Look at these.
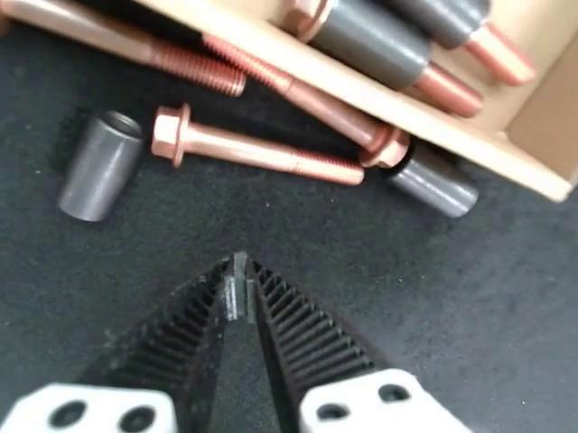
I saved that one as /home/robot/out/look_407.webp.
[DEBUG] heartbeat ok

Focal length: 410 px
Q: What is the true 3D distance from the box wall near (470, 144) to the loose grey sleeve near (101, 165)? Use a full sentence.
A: Measured point to point, the box wall near (470, 144) and the loose grey sleeve near (101, 165) are 108 mm apart.
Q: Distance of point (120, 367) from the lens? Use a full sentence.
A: The picture puts point (120, 367) at a depth of 84 mm.
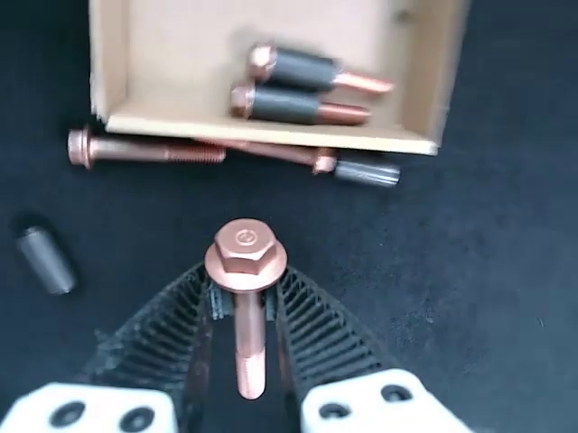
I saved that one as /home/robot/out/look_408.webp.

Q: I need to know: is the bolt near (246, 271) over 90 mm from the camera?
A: Yes
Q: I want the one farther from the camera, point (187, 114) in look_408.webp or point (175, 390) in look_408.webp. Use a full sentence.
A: Comparing point (187, 114) in look_408.webp with point (175, 390) in look_408.webp, the object at greater depth is point (187, 114) in look_408.webp.
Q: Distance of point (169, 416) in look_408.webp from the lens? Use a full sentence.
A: Along the camera's viewing axis, point (169, 416) in look_408.webp is 71 mm out.
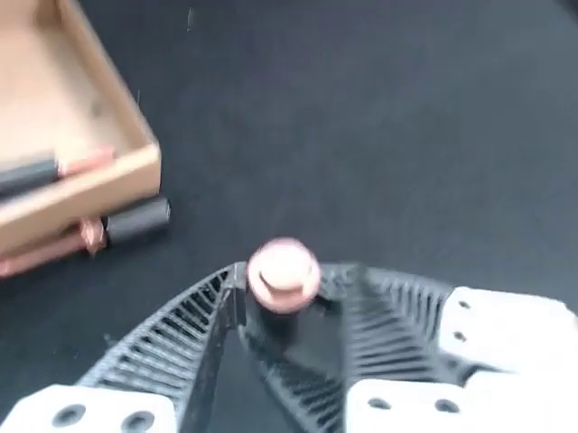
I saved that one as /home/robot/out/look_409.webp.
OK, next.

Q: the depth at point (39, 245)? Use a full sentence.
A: Point (39, 245) is at a depth of 217 mm.
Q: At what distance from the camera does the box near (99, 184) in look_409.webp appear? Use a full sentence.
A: From the lens, the box near (99, 184) in look_409.webp is about 206 mm away.
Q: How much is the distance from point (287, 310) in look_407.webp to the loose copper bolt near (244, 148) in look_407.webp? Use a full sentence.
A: The distance of point (287, 310) in look_407.webp from the loose copper bolt near (244, 148) in look_407.webp is about 55 mm.
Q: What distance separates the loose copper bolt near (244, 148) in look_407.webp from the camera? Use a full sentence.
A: The range from the camera to the loose copper bolt near (244, 148) in look_407.webp is 133 mm.
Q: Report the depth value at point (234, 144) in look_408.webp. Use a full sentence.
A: The distance from the camera to point (234, 144) in look_408.webp comes out to 209 mm.
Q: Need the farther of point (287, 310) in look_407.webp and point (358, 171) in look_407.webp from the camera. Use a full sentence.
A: Of point (287, 310) in look_407.webp and point (358, 171) in look_407.webp, the one with the larger depth is point (358, 171) in look_407.webp.
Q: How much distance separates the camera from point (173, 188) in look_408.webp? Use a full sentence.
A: From the lens, point (173, 188) in look_408.webp is about 218 mm away.
